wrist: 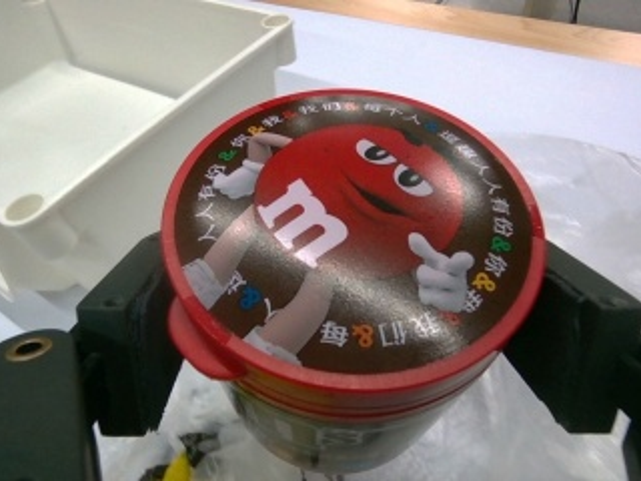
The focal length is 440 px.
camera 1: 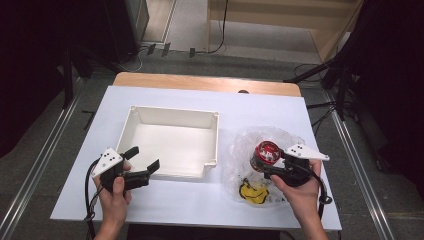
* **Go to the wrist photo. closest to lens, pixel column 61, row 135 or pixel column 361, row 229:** pixel column 361, row 229
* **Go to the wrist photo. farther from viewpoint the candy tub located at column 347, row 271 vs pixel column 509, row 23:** pixel column 509, row 23
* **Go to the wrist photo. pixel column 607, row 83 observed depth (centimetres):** 31.3
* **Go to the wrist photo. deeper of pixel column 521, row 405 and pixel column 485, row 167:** pixel column 521, row 405
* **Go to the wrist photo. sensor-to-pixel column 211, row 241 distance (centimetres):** 7.3
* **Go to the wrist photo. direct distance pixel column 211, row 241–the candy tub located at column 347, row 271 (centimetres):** 2.3
